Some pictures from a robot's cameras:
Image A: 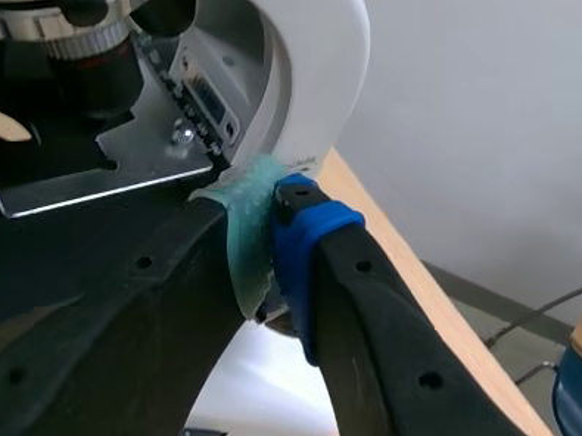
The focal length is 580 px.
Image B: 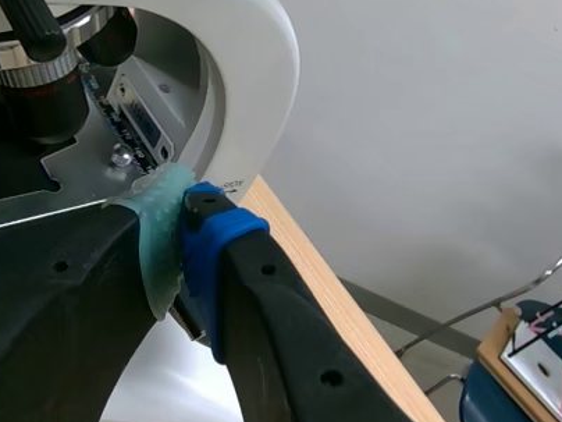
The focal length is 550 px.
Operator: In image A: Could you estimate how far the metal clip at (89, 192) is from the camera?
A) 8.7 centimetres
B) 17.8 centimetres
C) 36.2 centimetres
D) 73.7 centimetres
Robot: B
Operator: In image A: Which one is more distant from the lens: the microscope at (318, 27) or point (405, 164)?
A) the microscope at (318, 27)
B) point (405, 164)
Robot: B
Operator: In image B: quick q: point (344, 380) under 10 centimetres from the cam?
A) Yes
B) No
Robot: A
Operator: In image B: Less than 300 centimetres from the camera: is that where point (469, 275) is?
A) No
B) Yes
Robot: B
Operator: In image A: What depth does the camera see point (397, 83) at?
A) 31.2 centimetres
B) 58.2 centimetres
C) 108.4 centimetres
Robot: C
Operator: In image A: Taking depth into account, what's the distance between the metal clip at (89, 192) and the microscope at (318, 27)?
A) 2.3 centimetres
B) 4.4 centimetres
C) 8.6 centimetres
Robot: C
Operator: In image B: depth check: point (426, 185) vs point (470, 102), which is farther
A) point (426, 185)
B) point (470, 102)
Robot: A
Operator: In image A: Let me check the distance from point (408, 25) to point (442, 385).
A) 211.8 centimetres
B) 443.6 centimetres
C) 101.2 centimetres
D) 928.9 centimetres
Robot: C
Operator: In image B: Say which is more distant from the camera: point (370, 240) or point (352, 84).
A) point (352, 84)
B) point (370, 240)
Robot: B
